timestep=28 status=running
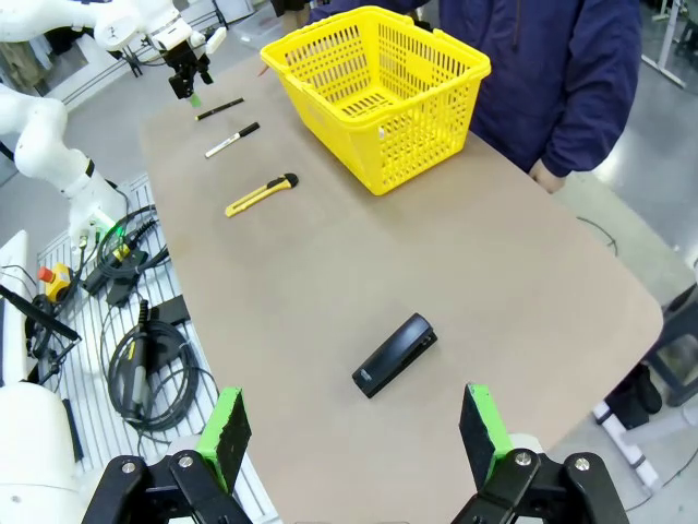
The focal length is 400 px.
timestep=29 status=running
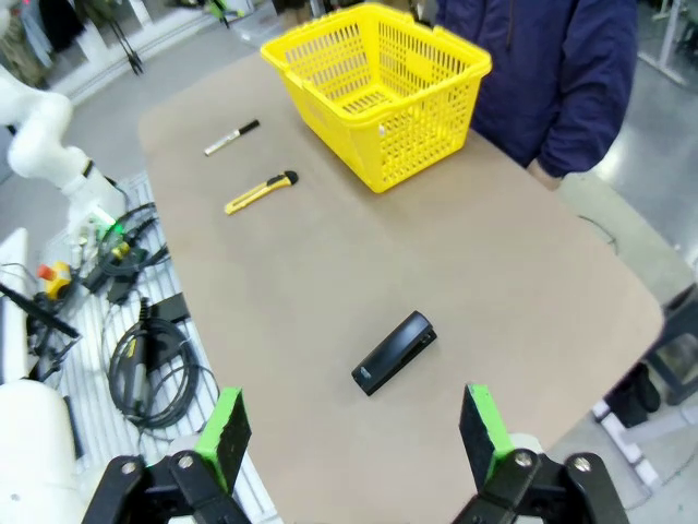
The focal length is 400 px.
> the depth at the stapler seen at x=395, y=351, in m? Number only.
0.459
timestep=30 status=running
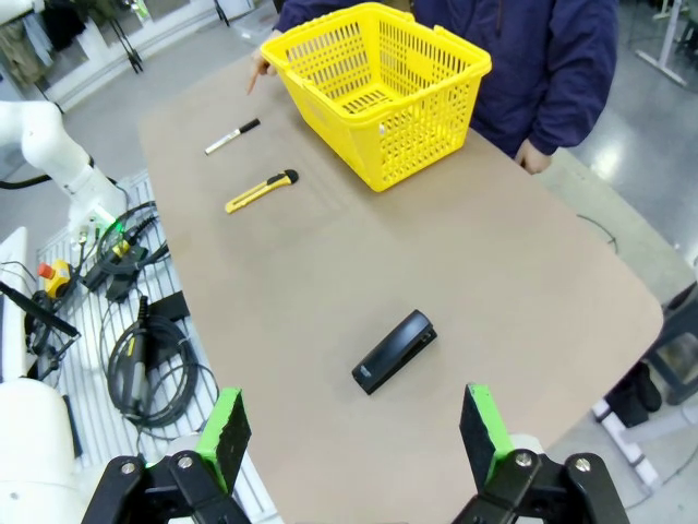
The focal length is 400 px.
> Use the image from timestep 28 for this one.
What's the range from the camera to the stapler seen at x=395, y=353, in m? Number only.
0.458
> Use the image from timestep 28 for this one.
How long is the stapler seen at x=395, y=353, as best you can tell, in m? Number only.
0.113
